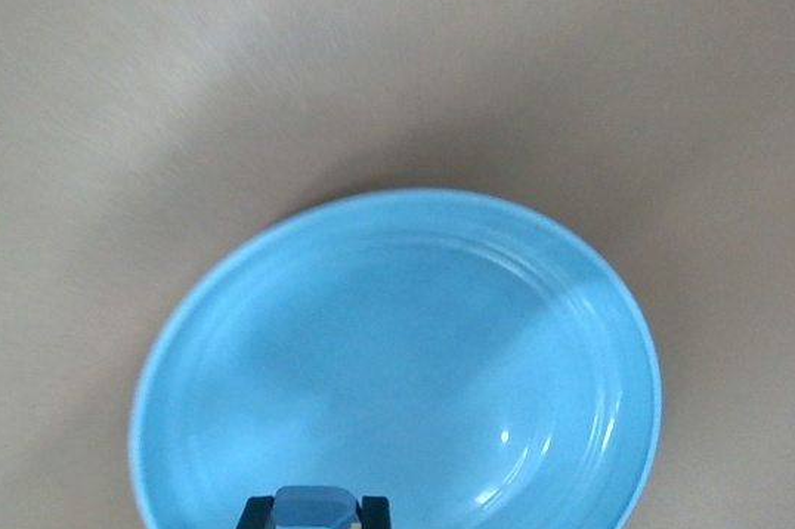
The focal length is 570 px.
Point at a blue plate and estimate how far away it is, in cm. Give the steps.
Position in the image: (430, 350)
Edge pixels: (148, 361), (660, 408)
Apparent size = √((660 − 148)² + (408 − 361)²) = 514 px
Real size ≈ 18.6 cm
Distance = focal length × real size / apparent size = 570 × 18.6 / 514 = 20.6 cm
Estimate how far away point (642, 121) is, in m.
0.21
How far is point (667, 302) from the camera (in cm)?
23.1
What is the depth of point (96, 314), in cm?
20.9
